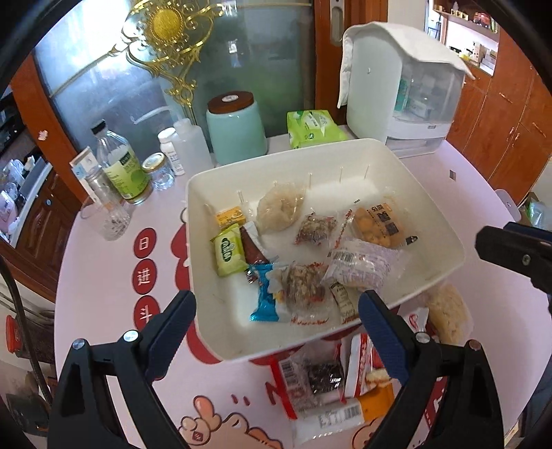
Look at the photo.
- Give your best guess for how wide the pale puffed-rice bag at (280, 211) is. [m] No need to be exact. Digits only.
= 0.06
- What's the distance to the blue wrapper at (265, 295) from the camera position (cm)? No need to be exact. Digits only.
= 24
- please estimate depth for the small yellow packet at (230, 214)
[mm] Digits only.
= 322
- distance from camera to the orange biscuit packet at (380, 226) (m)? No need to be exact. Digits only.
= 0.26
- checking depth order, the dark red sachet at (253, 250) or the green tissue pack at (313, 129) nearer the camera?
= dark red sachet
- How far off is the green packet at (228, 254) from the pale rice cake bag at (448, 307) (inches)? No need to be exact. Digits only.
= 12
